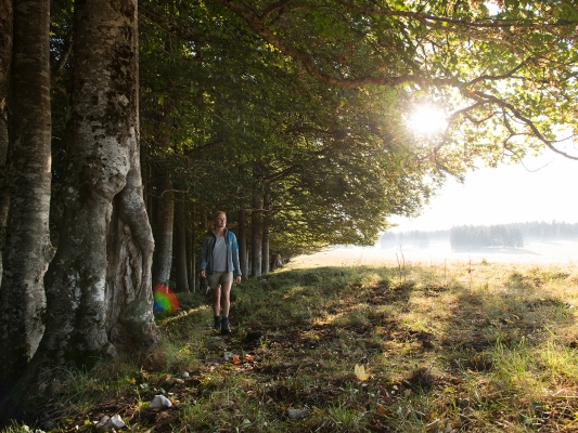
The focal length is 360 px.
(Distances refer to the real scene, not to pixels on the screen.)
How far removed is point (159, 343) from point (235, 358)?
0.99m

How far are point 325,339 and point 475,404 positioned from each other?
2685mm

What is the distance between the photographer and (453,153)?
26.4ft

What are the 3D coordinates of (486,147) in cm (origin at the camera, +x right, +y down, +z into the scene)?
(431, -150, 769)

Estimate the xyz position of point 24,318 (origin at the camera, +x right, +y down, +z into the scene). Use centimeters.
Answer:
(-340, 132, 471)

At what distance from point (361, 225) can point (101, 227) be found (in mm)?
14056

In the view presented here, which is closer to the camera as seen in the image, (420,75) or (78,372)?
(78,372)

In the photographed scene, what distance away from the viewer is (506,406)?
2.85 m

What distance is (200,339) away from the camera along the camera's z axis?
585 centimetres

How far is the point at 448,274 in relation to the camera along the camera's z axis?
10.4m

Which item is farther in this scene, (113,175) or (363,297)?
(363,297)

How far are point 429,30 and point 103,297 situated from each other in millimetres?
5931

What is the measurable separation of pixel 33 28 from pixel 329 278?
9.68 meters

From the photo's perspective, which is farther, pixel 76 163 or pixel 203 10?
pixel 203 10

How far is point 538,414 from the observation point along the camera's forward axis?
9.04ft

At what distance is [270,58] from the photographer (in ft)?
23.6

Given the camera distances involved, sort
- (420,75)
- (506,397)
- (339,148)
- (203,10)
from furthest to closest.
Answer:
1. (339,148)
2. (203,10)
3. (420,75)
4. (506,397)

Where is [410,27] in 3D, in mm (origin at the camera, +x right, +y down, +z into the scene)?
(1506, -2345, 4395)

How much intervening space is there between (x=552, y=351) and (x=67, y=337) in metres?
5.27

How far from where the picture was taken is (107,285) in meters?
4.46

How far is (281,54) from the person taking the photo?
7327mm

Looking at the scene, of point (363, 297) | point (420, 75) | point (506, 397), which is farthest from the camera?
point (363, 297)

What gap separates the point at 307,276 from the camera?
13.8 m
